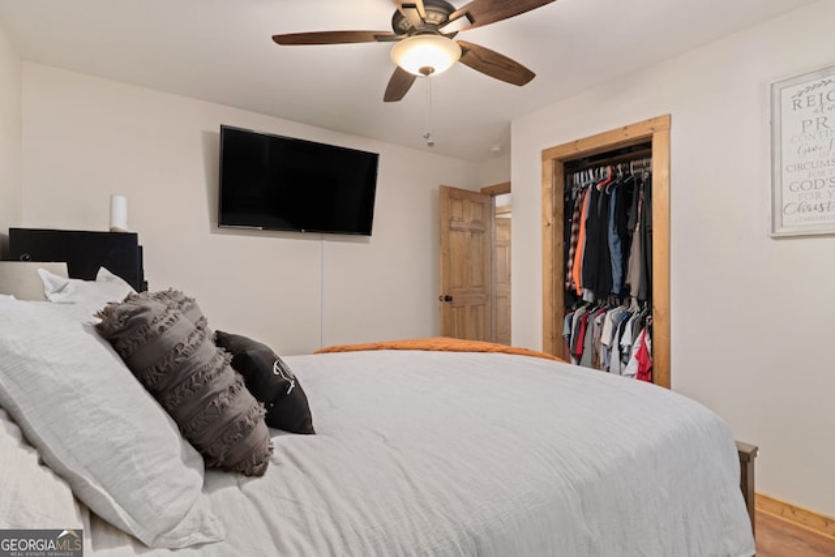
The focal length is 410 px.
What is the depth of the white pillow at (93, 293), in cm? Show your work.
Endpoints: (43, 292), (135, 290)
Actual size ≈ 21.1 cm
Size in pixels = √((135 - 43)² + (292 - 290)²) = 92 px
Distance from the camera = focal length · actual size / size in pixels = 410 · 21.1 / 92 = 94.0 cm
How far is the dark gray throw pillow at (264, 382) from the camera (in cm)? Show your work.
Endpoints: (215, 331), (314, 433)
Actual size ≈ 37.4 cm
Size in pixels = √((314 - 215)² + (433 - 331)²) = 142 px
Distance from the camera = focal length · actual size / size in pixels = 410 · 37.4 / 142 = 108.0 cm
